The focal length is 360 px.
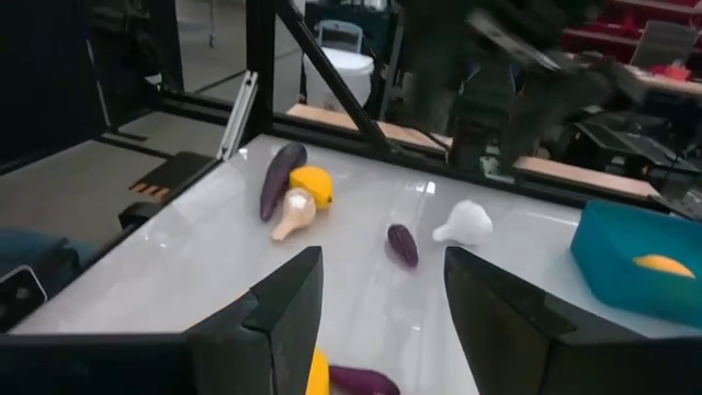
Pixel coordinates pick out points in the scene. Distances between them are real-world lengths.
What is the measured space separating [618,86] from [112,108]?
112.73 inches

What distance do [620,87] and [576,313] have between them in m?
0.21

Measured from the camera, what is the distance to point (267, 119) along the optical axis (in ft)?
2.04

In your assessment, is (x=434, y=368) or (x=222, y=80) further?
(x=222, y=80)

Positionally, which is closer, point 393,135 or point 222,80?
point 393,135

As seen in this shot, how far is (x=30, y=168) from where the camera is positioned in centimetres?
191.6

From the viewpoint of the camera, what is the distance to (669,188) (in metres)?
1.87

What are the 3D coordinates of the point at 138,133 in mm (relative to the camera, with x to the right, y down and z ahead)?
(-1484, -459, 2431)

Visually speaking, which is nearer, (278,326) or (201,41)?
(278,326)

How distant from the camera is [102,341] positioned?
1.36 inches

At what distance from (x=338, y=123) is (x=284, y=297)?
643 millimetres

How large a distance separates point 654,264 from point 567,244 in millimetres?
104

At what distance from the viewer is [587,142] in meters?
2.06

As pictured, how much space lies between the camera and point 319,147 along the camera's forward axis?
624 mm

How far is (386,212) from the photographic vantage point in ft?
1.60

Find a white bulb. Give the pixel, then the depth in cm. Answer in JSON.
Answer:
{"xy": [464, 222], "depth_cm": 42.8}

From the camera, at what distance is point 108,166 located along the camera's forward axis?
6.672 feet

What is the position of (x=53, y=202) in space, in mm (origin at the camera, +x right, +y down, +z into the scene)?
(-1462, 11, 1710)
